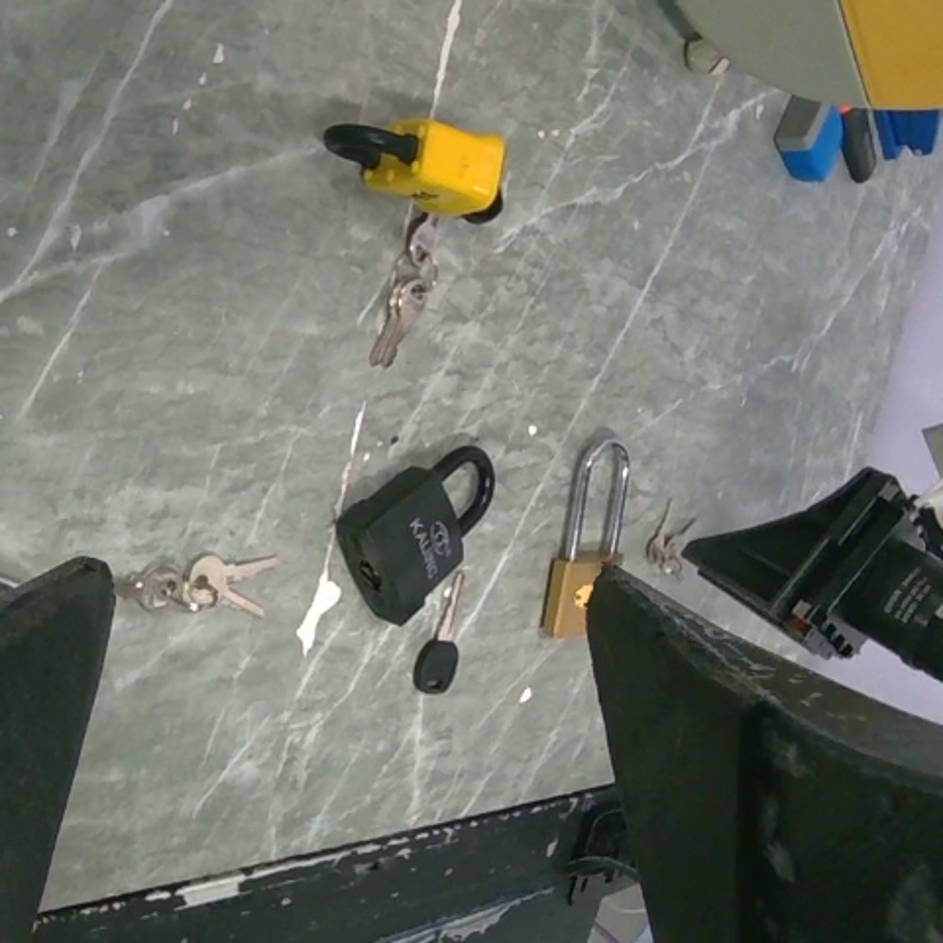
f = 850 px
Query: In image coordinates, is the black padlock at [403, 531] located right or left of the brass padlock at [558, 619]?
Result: left
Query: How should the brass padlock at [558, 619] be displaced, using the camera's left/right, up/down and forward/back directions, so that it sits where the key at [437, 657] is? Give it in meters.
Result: left 0.072 / down 0.010 / back 0.050
